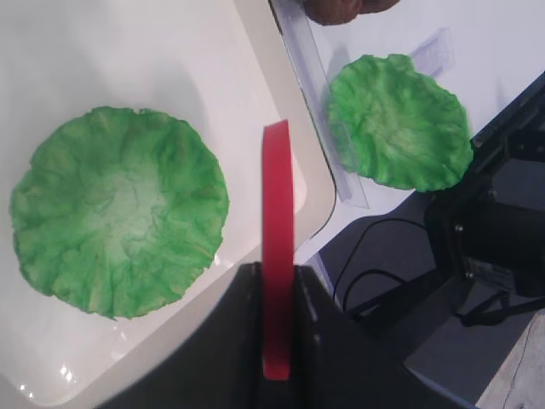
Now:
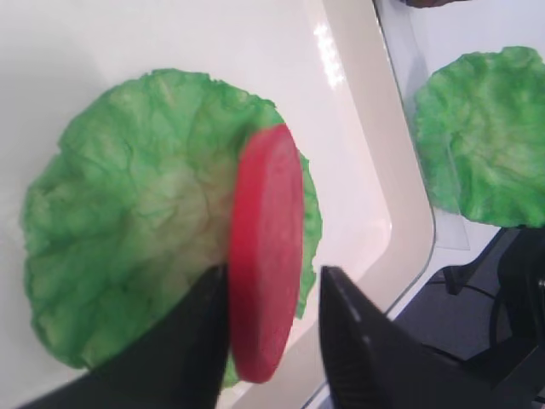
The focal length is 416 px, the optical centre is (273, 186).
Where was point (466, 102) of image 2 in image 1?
[368, 92]
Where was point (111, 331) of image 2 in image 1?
[73, 273]
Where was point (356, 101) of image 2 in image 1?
[272, 96]
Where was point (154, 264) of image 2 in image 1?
[99, 232]
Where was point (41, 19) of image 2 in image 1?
[10, 73]
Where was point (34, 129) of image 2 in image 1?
[13, 147]
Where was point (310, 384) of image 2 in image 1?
hidden
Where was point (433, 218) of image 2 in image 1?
[334, 187]
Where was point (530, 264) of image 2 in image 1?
[450, 212]
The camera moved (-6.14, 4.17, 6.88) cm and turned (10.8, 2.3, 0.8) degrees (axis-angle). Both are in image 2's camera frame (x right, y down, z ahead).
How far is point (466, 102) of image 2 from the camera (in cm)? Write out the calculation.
Same point in image 1: (368, 92)
Lens distortion: small
With the camera's turn undone = (368, 92) rotated by (-10.8, -2.3, -0.8) degrees = (348, 171)
Disparity in x = 348 − 466 = -118 px
Pixels from centre = 348 − 273 = 75 px
Depth = (focal length × move right − pixels from centre × move ahead) ÷ disparity = (416 × (-6.14) − 75 × 6.88) ÷ (-118) = (-2554.24 − 516) ÷ (-118) = -3070.24 ÷ (-118) = 26.0 cm
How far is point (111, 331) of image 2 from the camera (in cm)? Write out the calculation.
Same point in image 1: (73, 273)
Lens distortion: small
With the camera's turn undone = (73, 273) rotated by (-10.8, -2.3, -0.8) degrees = (41, 365)
Disparity in x = 41 − 111 = -70 px
Pixels from centre = 41 − 273 = -232 px
Depth = (focal length × move right − pixels from centre × move ahead) ÷ disparity = (416 × (-6.14) − (-232) × 6.88) ÷ (-70) = (-2554.24 − (-1596.16)) ÷ (-70) = -958.08 ÷ (-70) = 13.7 cm
